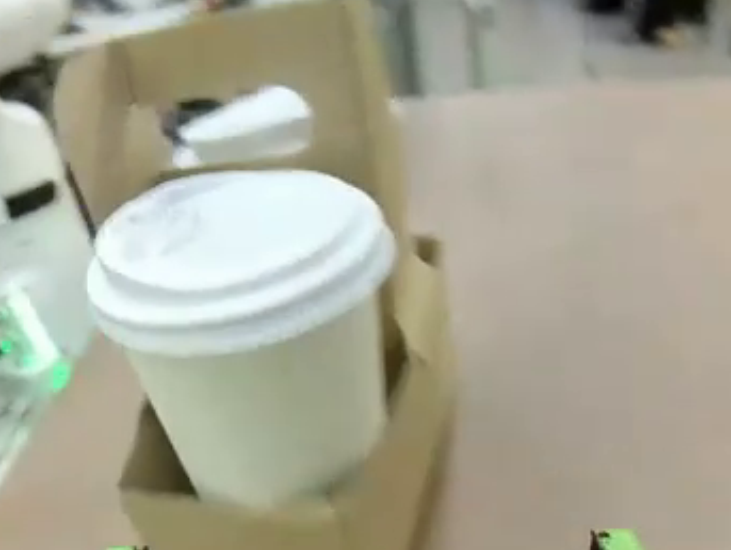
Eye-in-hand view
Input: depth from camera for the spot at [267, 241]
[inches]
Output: 8.4 in
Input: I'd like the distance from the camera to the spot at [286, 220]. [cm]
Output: 22.2 cm
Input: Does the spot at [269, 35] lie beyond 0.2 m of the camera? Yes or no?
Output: Yes
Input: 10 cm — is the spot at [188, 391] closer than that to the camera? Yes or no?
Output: No
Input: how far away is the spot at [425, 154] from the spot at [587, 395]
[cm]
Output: 36.3 cm
